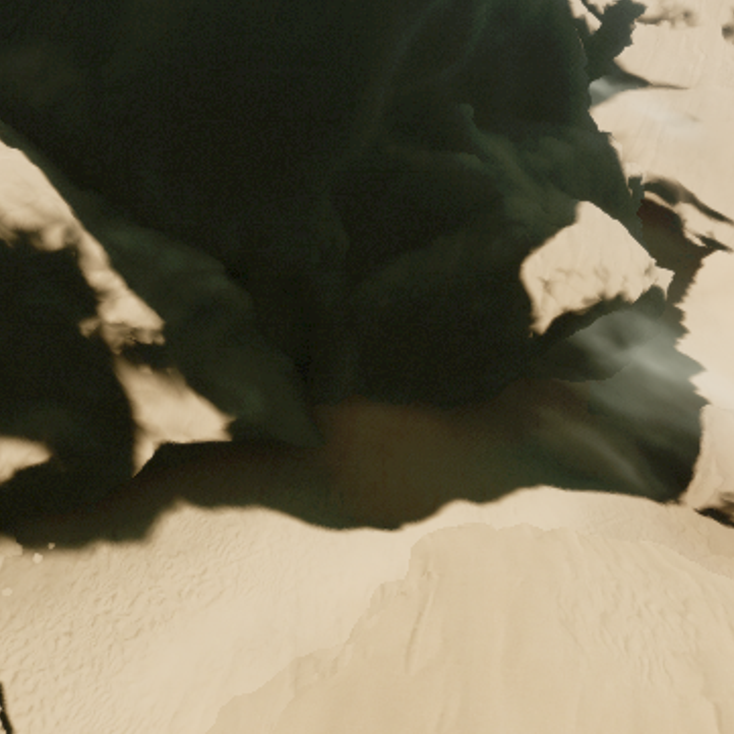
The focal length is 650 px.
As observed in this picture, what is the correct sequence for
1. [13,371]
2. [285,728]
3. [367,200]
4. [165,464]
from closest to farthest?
[285,728] → [13,371] → [165,464] → [367,200]

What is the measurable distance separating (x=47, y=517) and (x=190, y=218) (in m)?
15.1

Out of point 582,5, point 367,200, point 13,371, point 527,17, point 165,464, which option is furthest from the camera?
point 582,5

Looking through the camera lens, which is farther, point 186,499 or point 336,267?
point 336,267

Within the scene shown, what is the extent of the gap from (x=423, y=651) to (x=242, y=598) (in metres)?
12.3

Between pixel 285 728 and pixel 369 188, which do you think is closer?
pixel 285 728

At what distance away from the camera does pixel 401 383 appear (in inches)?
1374

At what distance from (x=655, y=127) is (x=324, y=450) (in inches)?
2230

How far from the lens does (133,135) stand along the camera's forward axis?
29994 millimetres

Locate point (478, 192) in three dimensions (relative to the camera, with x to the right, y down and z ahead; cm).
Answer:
(627, -999, 3614)

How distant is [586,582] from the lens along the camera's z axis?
15.4 metres

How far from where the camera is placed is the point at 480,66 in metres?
41.9

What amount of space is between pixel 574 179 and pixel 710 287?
25273 millimetres

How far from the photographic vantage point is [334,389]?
34.2 meters

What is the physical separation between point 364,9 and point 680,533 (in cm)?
3019

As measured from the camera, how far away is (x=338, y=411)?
33.6 meters

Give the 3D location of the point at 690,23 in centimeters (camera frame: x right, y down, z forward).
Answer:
(3770, -4031, 7352)

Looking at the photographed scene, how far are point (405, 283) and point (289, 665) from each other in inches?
731

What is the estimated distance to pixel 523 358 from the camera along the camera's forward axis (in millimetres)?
33643

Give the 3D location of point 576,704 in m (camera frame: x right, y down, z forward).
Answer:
(3.96, 6.34, 13.34)

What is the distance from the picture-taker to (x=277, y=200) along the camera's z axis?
33788 mm

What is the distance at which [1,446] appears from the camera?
74.1 ft

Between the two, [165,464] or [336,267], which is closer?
[165,464]
